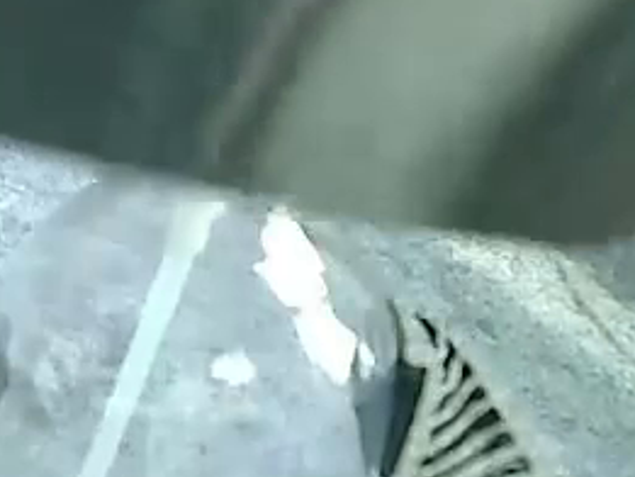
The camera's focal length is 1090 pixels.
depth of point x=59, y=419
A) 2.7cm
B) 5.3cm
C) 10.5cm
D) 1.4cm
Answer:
C) 10.5cm
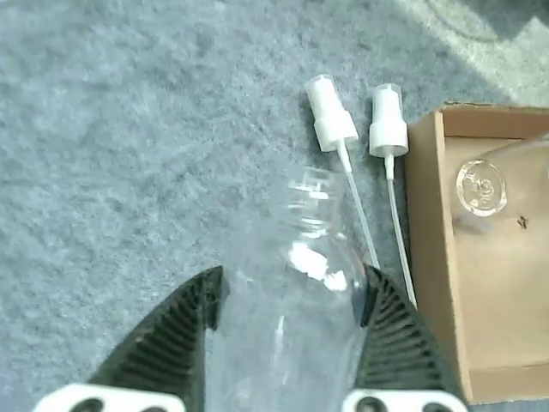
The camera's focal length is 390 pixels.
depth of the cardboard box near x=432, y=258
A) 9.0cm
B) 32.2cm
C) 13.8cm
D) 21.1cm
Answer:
D) 21.1cm
